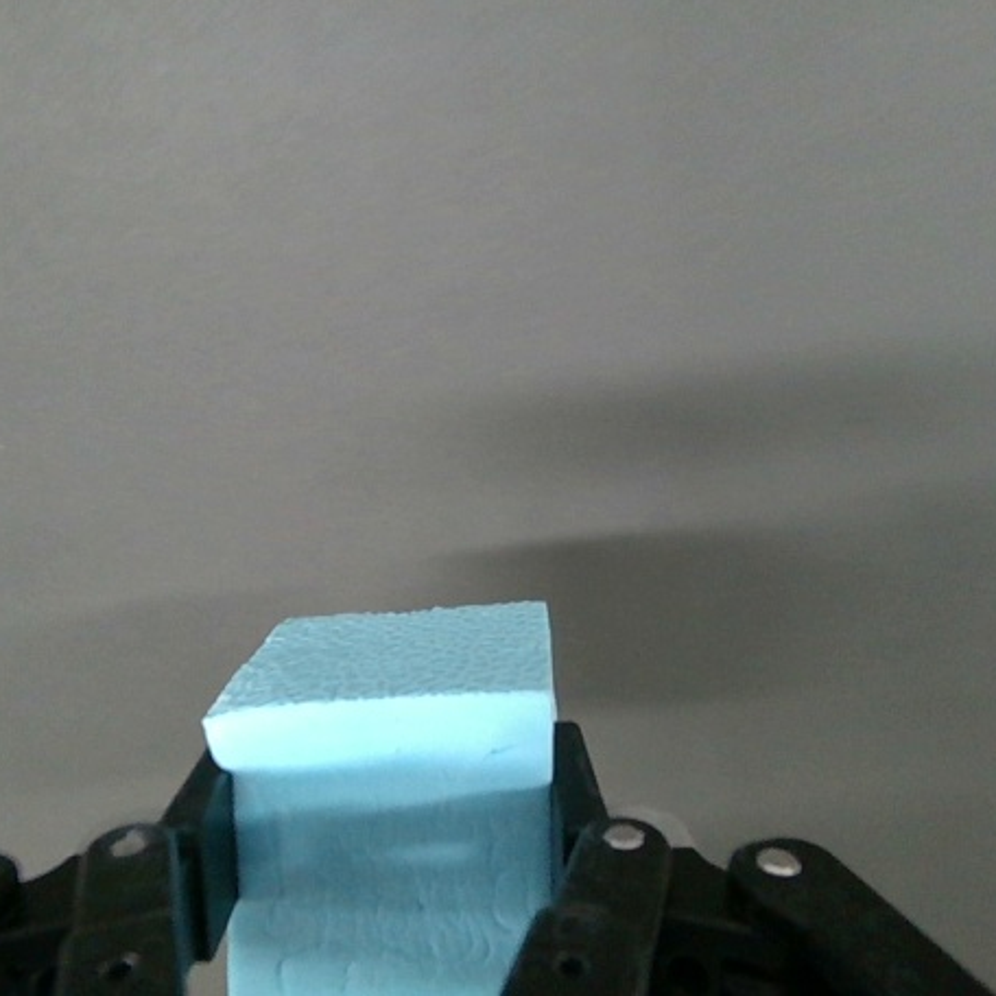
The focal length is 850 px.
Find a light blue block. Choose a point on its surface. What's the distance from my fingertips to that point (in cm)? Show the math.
Where the fingertips would meet: pixel (401, 801), depth: about 16.4 cm
Light blue block: pixel (383, 739), depth: about 13.0 cm
Ahead = object depth - fingertip depth = 13.0 - 16.4 = -3.4 cm
Right of the fingertips: about -0.1 cm
Down from the fingertips: about -2.2 cm
Straight-line distance = sqrt(ahead^2 + right^2 + down^2) = sqrt((-3.4)^2 + (-0.1)^2 + (-2.2)^2) = 4.1 cm
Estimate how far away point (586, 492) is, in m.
0.304
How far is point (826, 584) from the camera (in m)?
0.309
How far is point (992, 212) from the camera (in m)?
0.275
